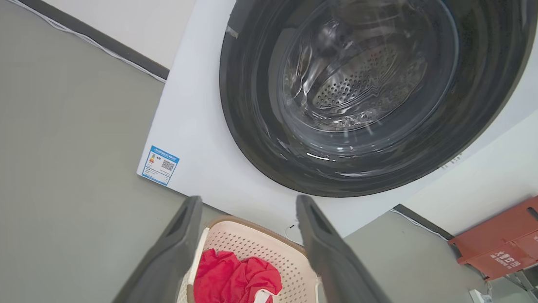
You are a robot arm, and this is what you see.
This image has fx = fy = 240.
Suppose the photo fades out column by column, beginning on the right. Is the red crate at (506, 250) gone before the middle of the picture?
yes

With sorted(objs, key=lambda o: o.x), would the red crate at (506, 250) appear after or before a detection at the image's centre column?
after

